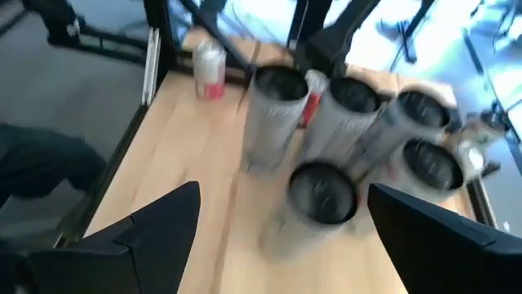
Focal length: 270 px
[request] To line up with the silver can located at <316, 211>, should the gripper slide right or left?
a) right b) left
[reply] a
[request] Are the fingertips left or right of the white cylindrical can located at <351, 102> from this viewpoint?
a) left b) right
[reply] a
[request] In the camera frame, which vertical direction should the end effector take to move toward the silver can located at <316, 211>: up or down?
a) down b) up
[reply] a
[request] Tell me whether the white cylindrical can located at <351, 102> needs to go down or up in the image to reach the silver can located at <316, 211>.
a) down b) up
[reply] a
